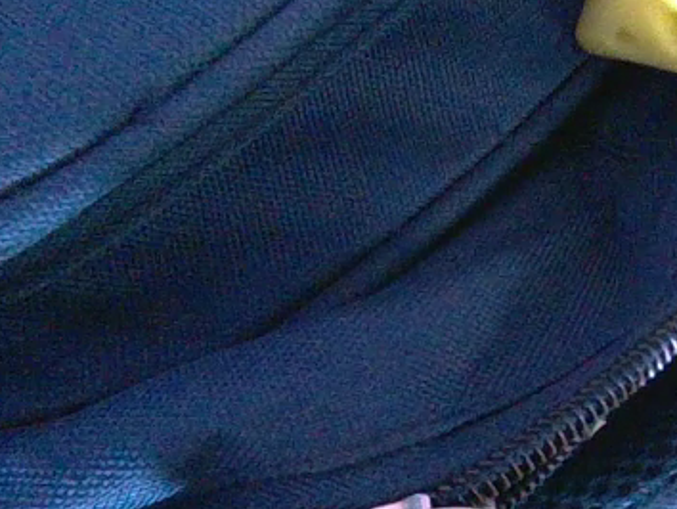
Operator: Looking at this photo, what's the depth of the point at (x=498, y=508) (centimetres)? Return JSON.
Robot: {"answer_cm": 8.5}
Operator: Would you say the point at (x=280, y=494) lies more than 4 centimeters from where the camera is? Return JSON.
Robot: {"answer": true}
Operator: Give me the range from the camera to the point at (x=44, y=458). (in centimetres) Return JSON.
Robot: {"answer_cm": 9.3}
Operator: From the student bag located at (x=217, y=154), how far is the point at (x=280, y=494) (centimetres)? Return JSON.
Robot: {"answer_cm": 4.8}
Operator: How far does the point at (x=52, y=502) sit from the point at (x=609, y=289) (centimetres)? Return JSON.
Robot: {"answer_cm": 7.6}
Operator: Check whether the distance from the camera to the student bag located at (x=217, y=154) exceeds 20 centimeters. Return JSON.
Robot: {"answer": false}
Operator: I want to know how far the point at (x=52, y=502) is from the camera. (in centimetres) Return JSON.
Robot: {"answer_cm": 9.0}
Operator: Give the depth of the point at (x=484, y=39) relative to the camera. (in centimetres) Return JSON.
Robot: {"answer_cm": 11.6}
